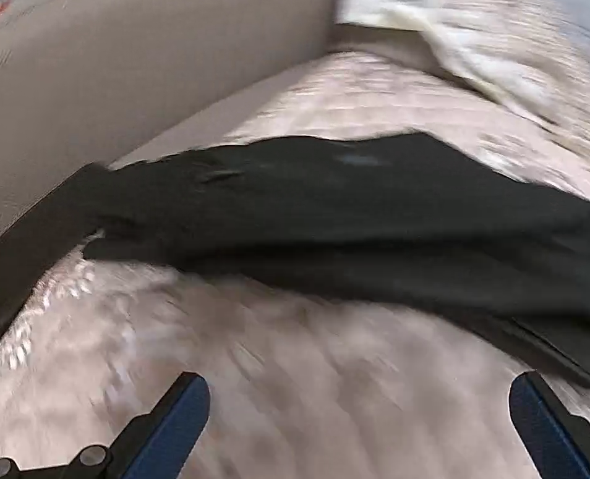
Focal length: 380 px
[request] Work out how far the spot at (x=68, y=134) is from the camera's viewpoint. I need it in inches. Reply in plain English.
[reply] 9.3 in or so.
[request] Can you tell me whether the spot at (x=280, y=463) or the spot at (x=462, y=139) is closer to the camera? Reply in plain English.
[reply] The spot at (x=280, y=463) is closer to the camera.
[request] Depth order question: does the spot at (x=411, y=318) come after the spot at (x=165, y=406) going away from the camera? Answer yes or no.
[reply] Yes.
